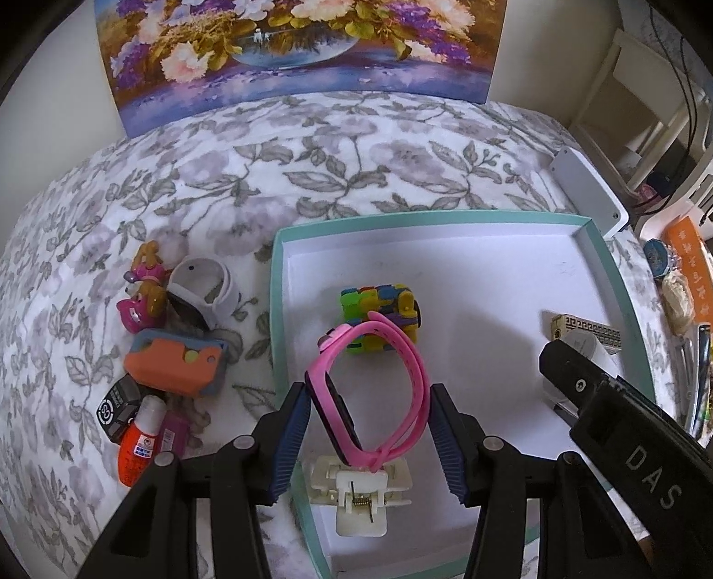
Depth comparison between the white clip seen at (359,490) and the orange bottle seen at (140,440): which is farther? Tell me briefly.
I'd go with the orange bottle.
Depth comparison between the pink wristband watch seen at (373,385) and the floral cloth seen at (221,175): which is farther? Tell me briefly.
I'd go with the floral cloth.
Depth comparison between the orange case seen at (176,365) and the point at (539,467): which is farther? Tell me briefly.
I'd go with the orange case seen at (176,365).
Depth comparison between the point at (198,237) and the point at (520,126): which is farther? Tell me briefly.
I'd go with the point at (520,126).
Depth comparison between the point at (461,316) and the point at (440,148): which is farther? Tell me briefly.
I'd go with the point at (440,148).
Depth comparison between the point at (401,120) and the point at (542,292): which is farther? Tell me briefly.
I'd go with the point at (401,120).
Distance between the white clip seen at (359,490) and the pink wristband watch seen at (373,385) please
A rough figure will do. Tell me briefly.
It comes to 70 mm.
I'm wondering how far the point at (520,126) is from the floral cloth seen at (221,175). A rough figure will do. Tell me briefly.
About 407 mm.
